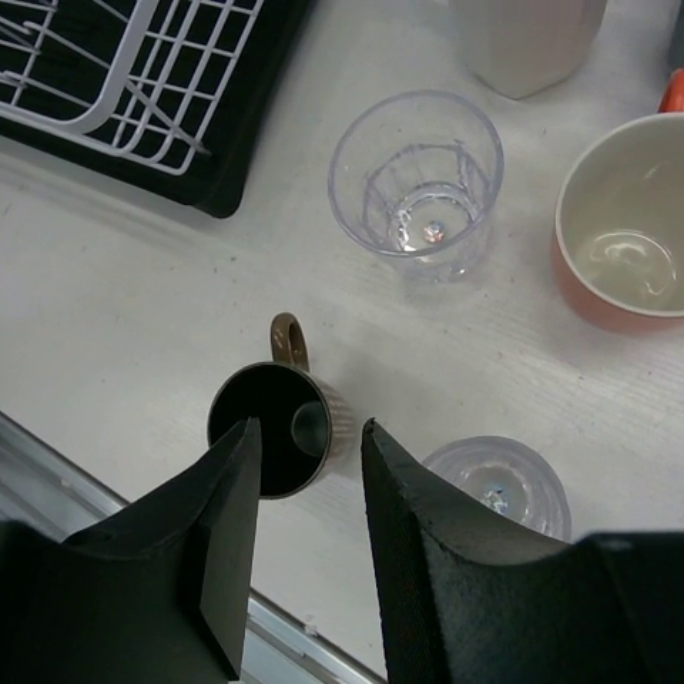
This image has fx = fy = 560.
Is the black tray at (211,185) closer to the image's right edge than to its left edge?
no
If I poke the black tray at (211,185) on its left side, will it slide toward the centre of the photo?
yes
